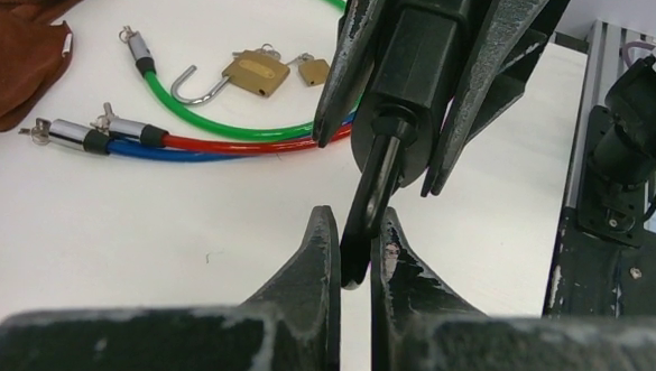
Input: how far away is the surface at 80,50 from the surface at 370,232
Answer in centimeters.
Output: about 61.6 cm
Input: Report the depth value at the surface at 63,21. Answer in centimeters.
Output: about 61.5 cm
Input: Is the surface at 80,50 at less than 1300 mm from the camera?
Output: yes
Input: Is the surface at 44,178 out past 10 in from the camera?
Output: yes
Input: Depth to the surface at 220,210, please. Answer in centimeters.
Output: about 49.6 cm
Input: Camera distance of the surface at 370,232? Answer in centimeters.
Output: about 11.8 cm
